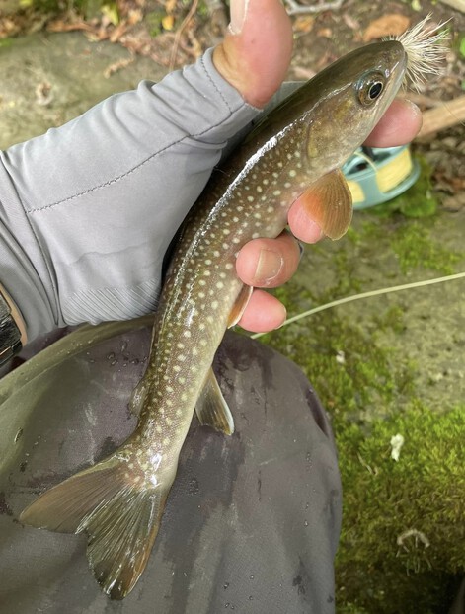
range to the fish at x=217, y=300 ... 14 inches
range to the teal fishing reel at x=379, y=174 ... 19 inches
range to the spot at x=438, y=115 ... 21 inches
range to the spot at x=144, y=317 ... 16 inches
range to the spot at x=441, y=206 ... 21 inches
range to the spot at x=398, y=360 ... 18 inches
